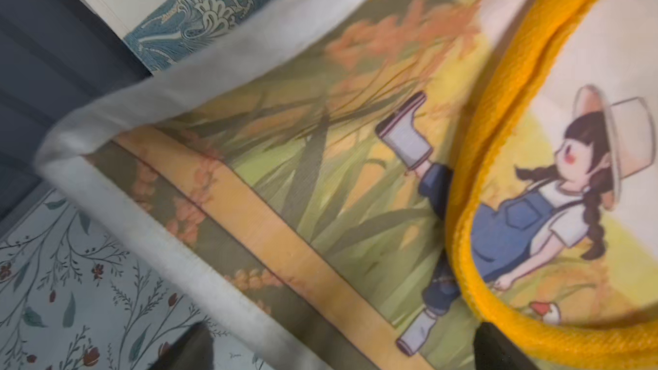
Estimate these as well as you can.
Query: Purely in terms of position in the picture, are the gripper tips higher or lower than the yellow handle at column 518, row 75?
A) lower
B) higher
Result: A
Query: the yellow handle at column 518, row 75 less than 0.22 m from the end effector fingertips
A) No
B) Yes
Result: B
